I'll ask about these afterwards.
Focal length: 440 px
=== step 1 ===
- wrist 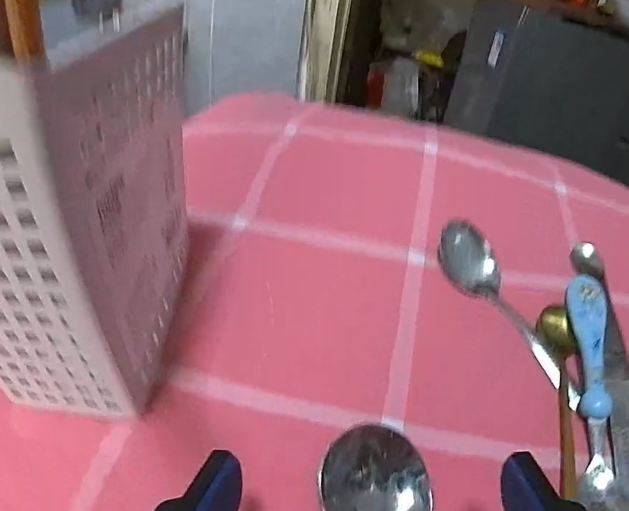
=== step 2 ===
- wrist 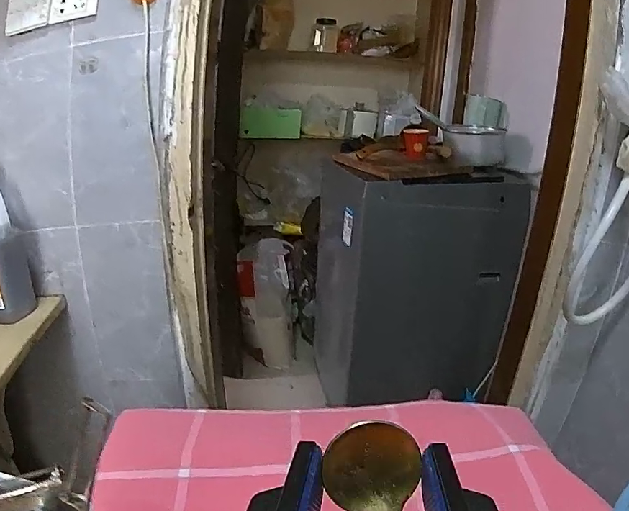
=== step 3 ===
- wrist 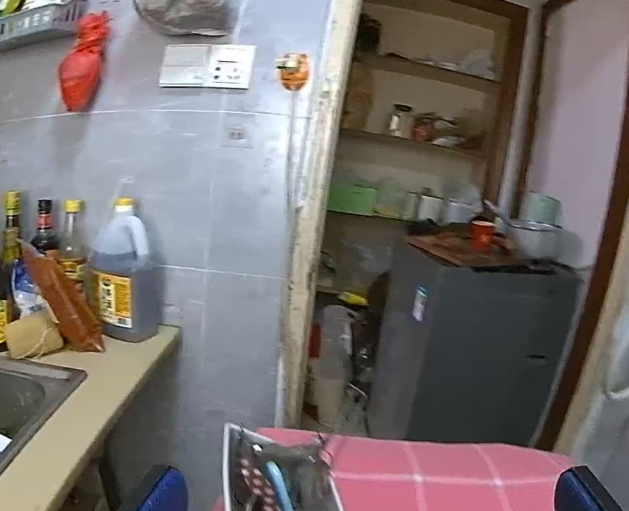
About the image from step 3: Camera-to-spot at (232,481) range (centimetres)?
Its depth is about 24.8 cm.

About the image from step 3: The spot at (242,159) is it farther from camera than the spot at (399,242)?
nope

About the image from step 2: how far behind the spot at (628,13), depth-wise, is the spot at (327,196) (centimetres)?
83.8 cm.

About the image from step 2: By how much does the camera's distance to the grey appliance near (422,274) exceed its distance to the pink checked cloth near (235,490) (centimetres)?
The grey appliance near (422,274) is farther by 81.9 cm.

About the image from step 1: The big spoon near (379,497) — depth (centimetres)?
The big spoon near (379,497) sits about 12.8 cm away.

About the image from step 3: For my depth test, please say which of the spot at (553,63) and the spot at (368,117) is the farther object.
I'd go with the spot at (368,117).

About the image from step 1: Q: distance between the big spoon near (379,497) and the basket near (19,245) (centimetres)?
Somewhere around 13.3 cm.

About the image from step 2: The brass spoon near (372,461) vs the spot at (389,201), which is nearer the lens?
The brass spoon near (372,461) is closer to the camera.

